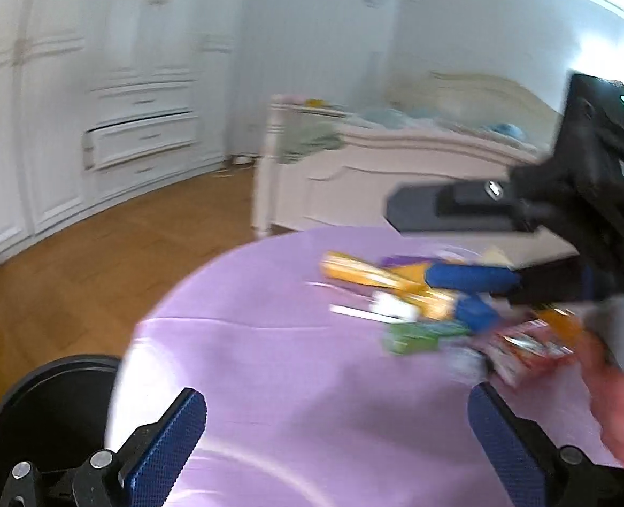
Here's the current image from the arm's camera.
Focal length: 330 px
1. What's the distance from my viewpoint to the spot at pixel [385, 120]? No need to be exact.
Approximately 4 feet.
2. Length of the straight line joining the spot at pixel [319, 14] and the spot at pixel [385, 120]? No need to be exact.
Approximately 7 feet.
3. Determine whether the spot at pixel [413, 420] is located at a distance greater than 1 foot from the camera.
No.
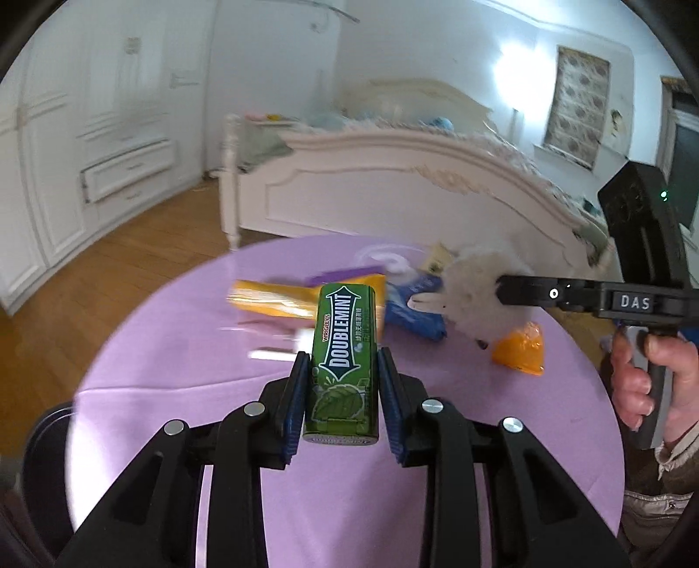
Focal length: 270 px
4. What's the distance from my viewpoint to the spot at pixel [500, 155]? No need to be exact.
Approximately 5 feet.
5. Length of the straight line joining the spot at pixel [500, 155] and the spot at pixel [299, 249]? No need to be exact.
Approximately 6 feet.
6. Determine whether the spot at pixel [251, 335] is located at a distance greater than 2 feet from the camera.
No.
